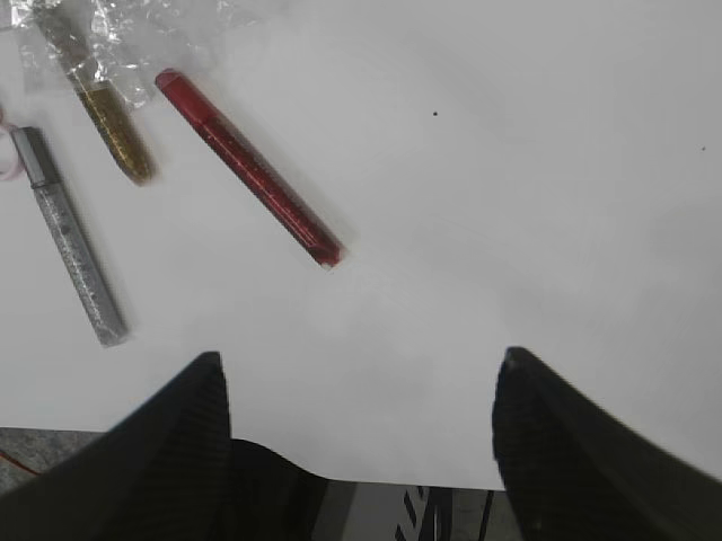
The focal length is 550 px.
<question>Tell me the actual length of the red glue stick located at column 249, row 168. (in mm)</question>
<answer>Roughly 130 mm</answer>
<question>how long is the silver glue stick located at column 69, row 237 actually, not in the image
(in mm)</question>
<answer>Roughly 129 mm</answer>
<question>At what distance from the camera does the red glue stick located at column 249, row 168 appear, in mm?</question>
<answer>Roughly 281 mm</answer>
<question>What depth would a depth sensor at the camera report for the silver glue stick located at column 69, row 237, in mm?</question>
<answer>Roughly 310 mm</answer>
